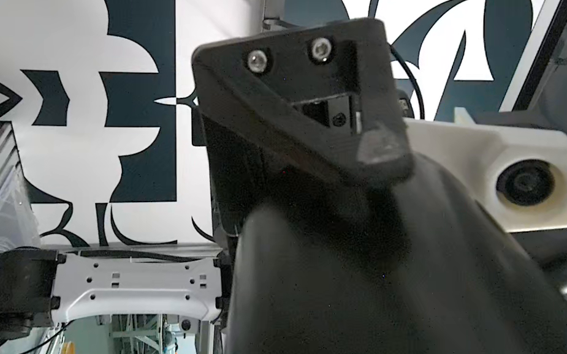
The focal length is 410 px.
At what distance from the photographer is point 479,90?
815mm

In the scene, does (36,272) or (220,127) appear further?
(36,272)

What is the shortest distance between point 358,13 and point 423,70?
165 millimetres

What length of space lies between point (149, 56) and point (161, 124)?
0.118 metres

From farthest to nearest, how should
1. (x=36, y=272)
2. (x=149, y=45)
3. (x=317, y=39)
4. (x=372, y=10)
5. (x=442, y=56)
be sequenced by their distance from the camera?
(x=442, y=56) → (x=372, y=10) → (x=149, y=45) → (x=36, y=272) → (x=317, y=39)

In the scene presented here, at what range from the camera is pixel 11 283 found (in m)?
0.413

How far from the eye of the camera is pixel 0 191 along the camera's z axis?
0.611 m

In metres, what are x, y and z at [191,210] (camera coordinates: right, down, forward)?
(-0.189, 0.063, 0.816)

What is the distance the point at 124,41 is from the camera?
631 millimetres

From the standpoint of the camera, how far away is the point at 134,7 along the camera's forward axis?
609 millimetres

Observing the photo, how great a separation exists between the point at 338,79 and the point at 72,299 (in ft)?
1.383

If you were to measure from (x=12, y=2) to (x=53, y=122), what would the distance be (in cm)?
19.2

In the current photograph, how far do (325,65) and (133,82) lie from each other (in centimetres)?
60.8

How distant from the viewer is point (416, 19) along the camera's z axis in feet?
2.372

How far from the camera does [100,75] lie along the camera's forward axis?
0.647 metres

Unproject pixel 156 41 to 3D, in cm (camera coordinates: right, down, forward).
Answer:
(-21.1, -21.1, 64.1)

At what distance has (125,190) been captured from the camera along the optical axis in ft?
2.504

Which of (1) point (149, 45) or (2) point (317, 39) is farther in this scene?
(1) point (149, 45)

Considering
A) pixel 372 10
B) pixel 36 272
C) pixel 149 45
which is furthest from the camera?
pixel 372 10

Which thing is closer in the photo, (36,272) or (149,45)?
(36,272)

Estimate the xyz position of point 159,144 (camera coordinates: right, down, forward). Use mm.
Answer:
(-231, -57, 730)

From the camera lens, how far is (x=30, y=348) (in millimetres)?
734

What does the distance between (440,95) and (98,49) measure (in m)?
0.612
